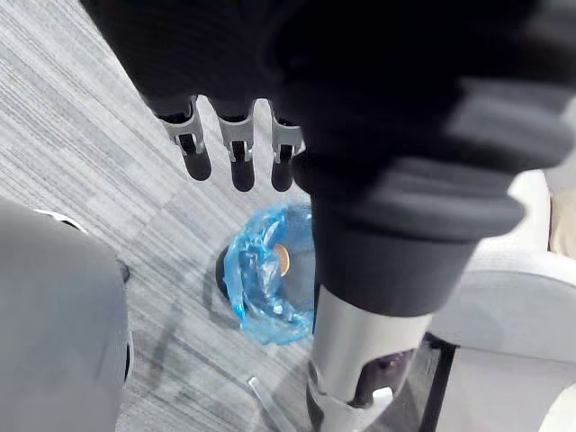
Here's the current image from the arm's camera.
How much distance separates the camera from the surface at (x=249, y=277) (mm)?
406 mm
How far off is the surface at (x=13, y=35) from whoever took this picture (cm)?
47.4 cm
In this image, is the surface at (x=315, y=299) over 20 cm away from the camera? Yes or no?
No
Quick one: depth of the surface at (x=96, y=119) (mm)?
534 mm
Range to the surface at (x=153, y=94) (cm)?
8.1 cm
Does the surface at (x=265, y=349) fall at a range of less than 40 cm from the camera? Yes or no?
No
